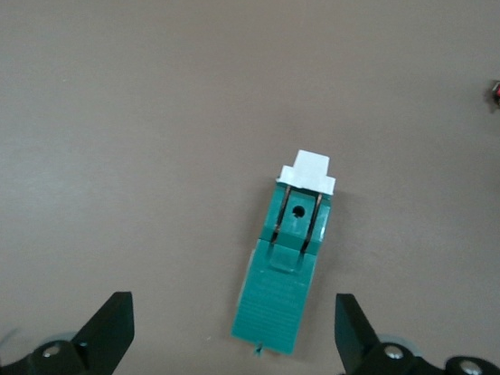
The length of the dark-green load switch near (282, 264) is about 5.6 in.
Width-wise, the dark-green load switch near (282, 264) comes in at 1.7 in.
